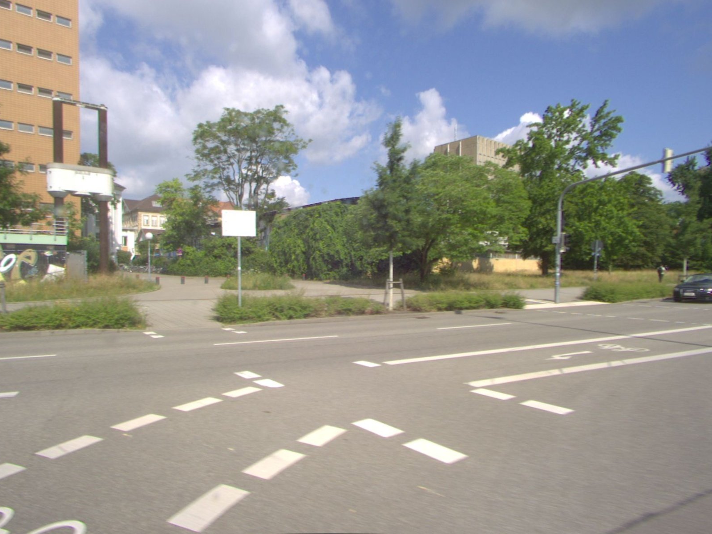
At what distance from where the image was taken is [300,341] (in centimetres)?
979

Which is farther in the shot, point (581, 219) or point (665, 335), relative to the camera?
point (581, 219)

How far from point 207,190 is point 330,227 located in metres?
18.5

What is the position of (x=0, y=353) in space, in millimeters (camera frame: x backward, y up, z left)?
(-7971, -1601, 6843)

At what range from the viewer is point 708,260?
55.4 metres

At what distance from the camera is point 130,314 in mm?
11680

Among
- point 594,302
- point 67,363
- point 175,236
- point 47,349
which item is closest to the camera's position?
point 67,363

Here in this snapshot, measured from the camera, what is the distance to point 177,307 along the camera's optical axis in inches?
618

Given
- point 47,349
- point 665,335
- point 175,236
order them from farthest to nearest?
point 175,236, point 665,335, point 47,349

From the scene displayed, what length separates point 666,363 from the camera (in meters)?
7.70

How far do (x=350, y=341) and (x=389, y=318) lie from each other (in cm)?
548

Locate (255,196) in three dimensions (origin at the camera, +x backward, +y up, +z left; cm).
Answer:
(-4624, 722, 1082)

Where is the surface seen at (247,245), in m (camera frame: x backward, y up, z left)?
(-44.95, 2.12, 11.37)

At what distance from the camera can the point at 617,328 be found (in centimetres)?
1266

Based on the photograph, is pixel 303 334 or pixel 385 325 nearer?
pixel 303 334

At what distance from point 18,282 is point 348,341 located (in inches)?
643

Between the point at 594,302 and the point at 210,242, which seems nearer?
the point at 594,302

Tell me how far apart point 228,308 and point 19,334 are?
526 centimetres

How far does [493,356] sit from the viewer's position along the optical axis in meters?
8.30

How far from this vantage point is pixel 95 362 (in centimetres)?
730

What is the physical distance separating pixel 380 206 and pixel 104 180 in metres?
19.9

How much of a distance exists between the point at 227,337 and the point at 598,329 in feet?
32.3

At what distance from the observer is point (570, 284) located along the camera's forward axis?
32106 mm
